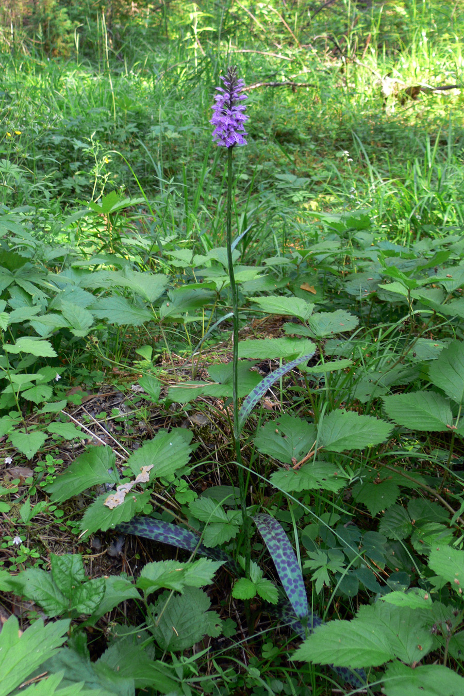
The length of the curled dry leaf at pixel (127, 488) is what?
5 centimeters

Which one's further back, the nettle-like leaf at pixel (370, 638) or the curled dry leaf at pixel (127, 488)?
the curled dry leaf

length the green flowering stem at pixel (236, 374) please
35 centimeters

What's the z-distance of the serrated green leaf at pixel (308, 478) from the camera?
46 centimeters

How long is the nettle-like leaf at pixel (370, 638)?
9 centimeters

